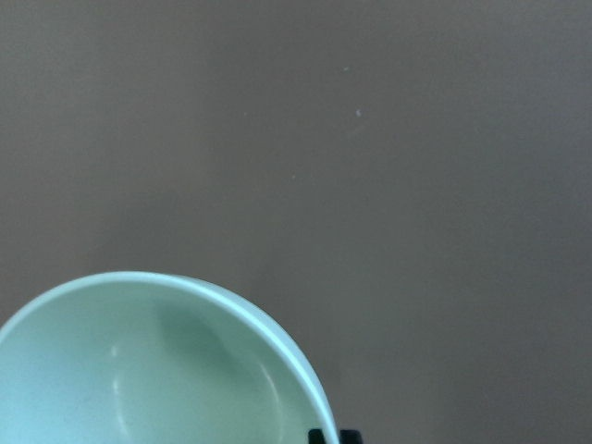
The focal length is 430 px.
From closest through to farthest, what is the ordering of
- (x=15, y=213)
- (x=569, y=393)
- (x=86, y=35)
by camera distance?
(x=569, y=393), (x=86, y=35), (x=15, y=213)

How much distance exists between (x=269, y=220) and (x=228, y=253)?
1.17 inches

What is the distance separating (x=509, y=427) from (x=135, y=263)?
0.20m

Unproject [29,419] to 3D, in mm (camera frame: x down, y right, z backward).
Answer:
(86, -116, -184)

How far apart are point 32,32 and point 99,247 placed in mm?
147

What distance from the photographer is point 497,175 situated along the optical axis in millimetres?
180

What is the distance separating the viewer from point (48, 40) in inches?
10.52

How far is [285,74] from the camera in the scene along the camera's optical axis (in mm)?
212

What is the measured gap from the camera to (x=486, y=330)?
7.14 inches

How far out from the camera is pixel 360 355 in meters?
0.20

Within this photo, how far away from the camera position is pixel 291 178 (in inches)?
8.32

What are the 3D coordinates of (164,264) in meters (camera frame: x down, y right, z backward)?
(0.024, -0.074, -0.238)

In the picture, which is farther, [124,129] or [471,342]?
[124,129]

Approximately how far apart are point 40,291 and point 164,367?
12.9 centimetres

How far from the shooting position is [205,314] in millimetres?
195

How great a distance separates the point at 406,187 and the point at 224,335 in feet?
0.35

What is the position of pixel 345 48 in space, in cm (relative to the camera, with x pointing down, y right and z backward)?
(-8.1, 2.3, -20.2)

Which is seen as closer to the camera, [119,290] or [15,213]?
[119,290]

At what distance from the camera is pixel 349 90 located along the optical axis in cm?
20.1

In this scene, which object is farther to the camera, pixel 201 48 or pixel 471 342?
pixel 201 48

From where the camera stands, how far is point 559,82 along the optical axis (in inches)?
6.75

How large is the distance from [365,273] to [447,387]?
6.0 cm

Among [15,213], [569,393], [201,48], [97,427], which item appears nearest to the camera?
[569,393]
